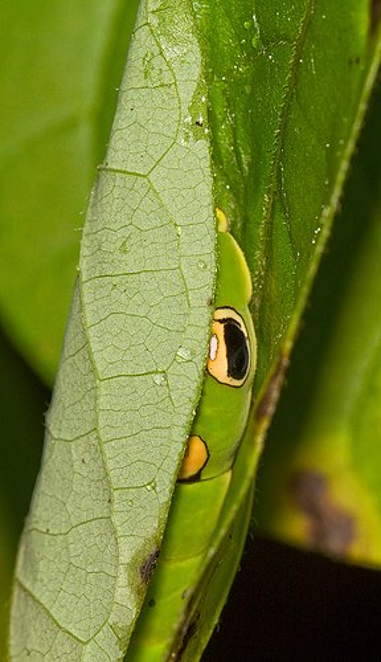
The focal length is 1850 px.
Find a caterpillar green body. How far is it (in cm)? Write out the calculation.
Location: (204, 460)
Opposite edges: (156, 658), (224, 217)
Size in pixels = sqrt((224 - 156)^2 + (658 - 217)^2) = 446 px
True size ≈ 3.3 cm
Distance from the camera = focal length * true size / size in pixels = 1850 * 3.3 / 446 = 13.7 cm
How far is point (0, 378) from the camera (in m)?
0.191
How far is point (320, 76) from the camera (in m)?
0.134
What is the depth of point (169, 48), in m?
0.130
